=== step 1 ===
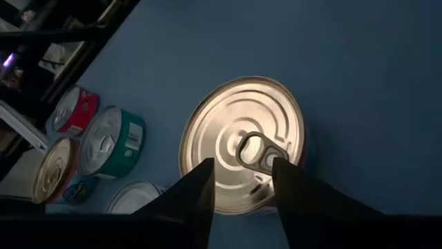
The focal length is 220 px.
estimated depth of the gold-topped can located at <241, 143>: 127 mm
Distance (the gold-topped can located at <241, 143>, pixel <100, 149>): 193 mm
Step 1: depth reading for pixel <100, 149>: 251 mm
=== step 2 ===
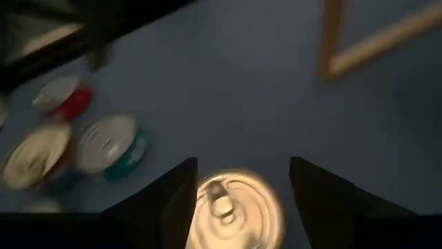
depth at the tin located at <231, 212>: 179 mm
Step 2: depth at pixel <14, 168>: 263 mm
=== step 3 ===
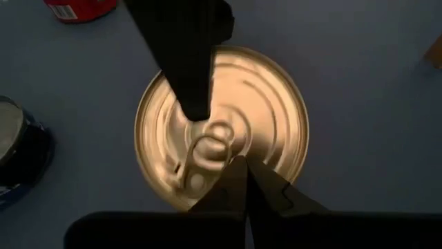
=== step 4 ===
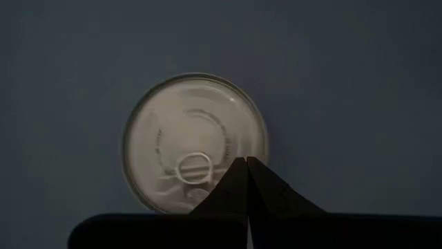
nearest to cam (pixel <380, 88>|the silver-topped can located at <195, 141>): The silver-topped can located at <195, 141>
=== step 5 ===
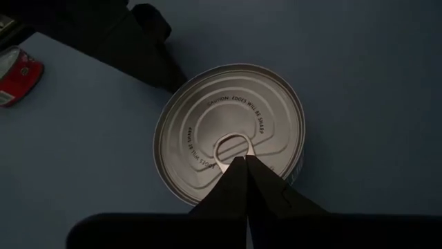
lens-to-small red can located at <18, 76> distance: 231 mm
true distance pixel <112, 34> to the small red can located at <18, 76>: 202 mm
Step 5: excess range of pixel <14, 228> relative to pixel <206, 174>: 52 mm
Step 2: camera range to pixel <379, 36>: 292 mm
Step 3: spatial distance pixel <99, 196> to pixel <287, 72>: 185 mm
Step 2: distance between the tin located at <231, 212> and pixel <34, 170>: 237 mm
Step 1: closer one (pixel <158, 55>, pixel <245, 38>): Pixel <245, 38>
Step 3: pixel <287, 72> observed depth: 211 mm
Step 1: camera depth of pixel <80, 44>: 459 mm
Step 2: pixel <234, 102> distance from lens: 298 mm
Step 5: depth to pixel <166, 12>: 221 mm
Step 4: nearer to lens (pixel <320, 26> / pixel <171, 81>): Pixel <171, 81>
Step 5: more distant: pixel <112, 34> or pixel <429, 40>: Pixel <429, 40>
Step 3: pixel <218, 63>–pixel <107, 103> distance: 121 mm
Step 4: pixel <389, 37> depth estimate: 162 mm
